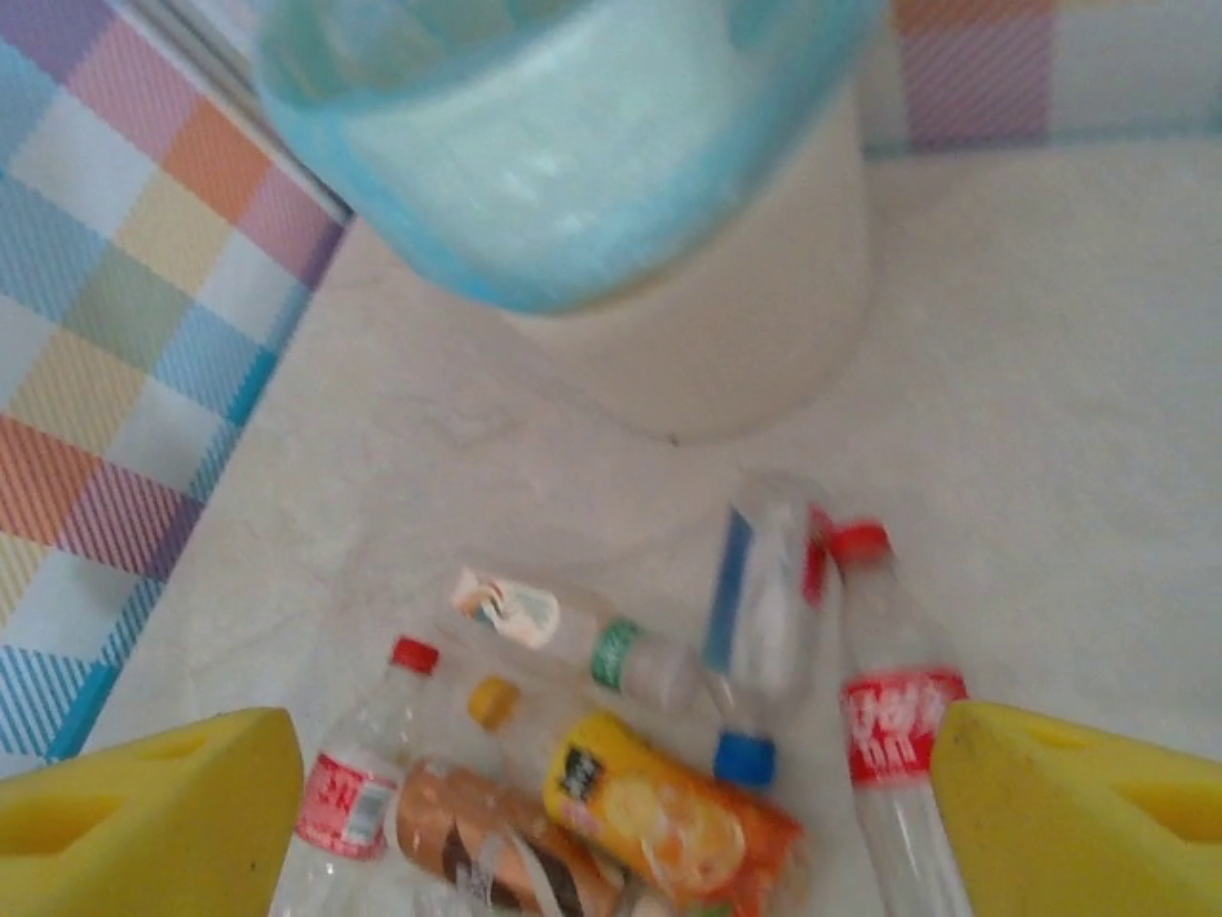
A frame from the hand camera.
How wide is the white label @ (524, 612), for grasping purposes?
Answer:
Probably around 3.1 cm.
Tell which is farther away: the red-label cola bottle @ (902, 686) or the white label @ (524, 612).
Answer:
The white label is further.
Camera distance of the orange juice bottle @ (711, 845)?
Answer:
The depth is 33.9 cm.
